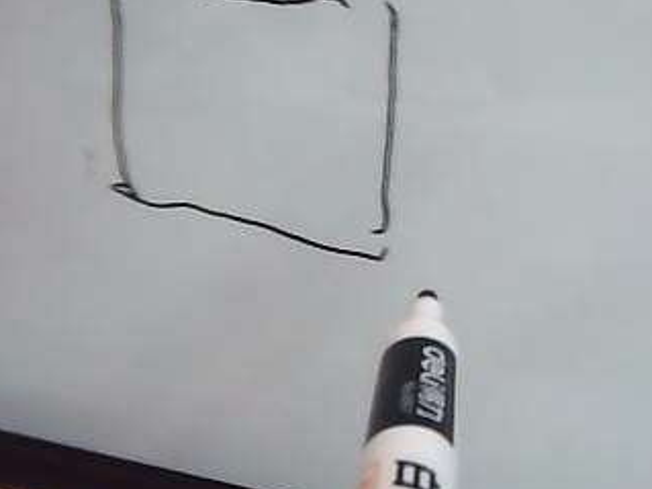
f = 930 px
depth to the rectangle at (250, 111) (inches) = 16.2
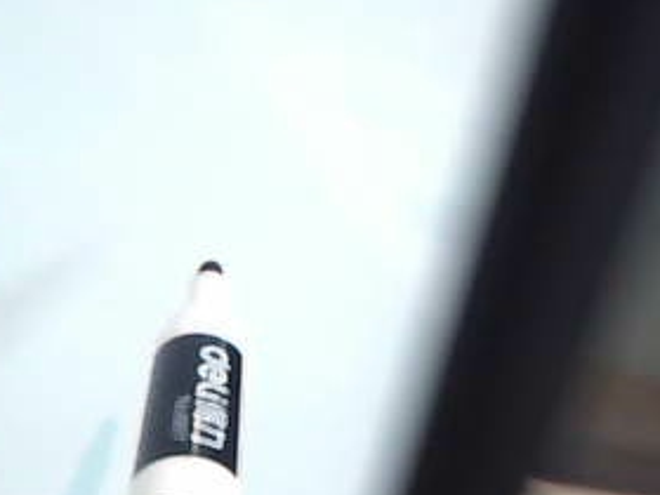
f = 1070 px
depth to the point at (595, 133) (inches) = 9.9
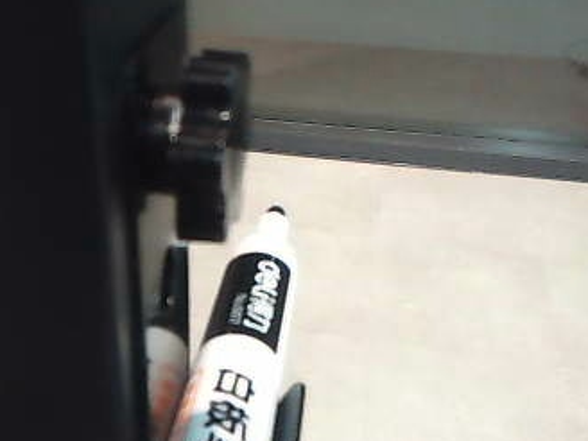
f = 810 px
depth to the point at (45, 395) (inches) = 3.8
